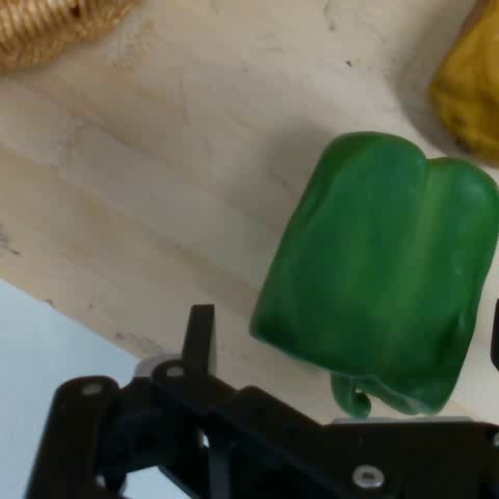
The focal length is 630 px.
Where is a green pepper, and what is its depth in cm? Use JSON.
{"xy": [370, 295], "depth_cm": 18.3}
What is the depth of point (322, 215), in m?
0.19
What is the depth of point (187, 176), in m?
0.25
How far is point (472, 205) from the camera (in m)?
0.19
